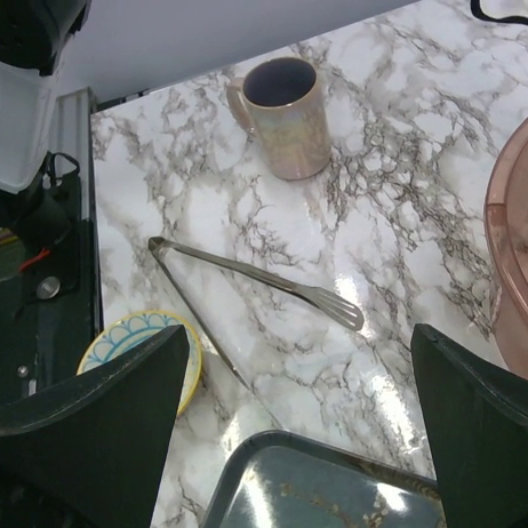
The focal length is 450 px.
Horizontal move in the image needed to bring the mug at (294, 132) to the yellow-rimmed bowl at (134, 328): left.
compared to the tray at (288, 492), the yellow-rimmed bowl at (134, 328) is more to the left in this shot.
